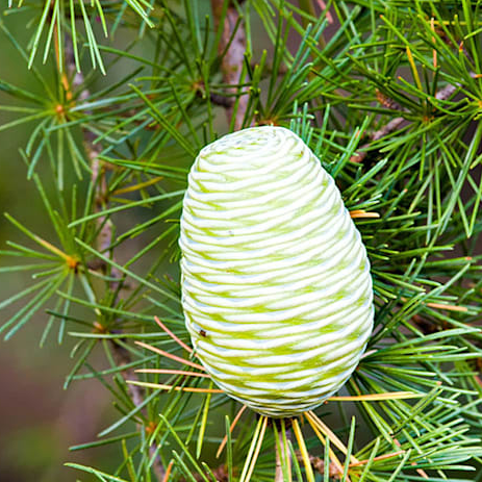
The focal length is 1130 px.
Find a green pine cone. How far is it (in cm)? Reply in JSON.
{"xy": [272, 272], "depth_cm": 29.5}
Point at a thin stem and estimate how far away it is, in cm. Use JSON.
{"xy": [112, 270], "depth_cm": 40.0}
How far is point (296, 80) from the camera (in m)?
0.349
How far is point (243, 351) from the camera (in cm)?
29.9
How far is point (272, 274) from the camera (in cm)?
29.5
